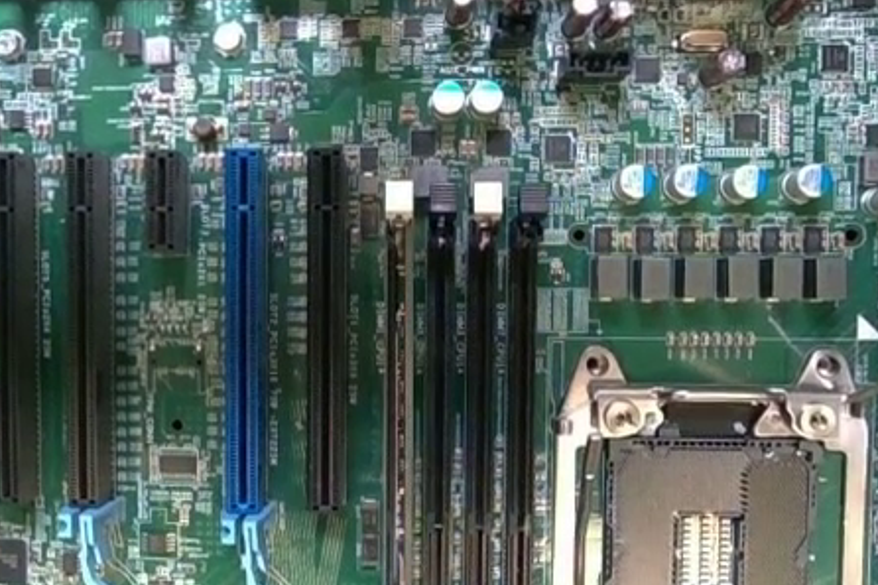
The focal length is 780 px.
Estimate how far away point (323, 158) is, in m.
0.191
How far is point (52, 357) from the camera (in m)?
0.204
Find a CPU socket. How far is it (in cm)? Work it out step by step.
Location: (705, 560)
Edges: (554, 534), (867, 540)
Span in the image = sqrt((867 - 554)^2 + (540 - 534)^2) = 313 px
Physical span: about 7.8 cm
Distance = focal length * physical span / span in the image = 780 * 7.8 / 313 = 19.4 cm
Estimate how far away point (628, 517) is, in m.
0.195
